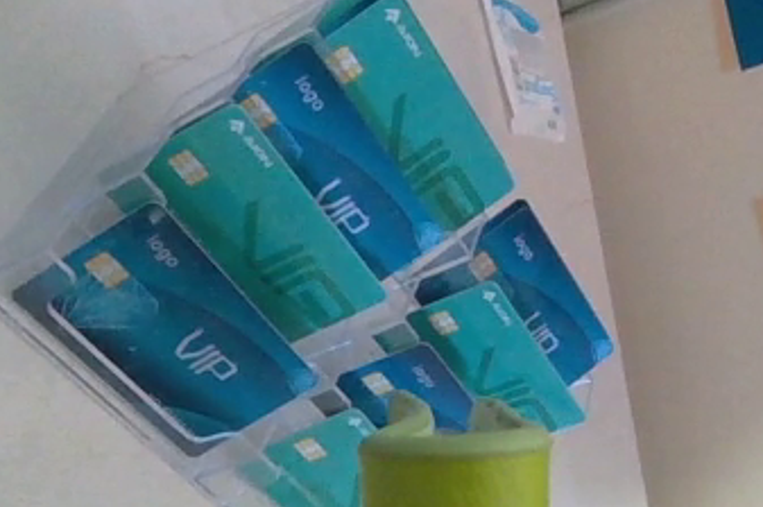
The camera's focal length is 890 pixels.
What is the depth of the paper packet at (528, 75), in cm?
66.0
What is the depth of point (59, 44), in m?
0.302
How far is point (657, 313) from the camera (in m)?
0.778
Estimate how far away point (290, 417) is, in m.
0.306
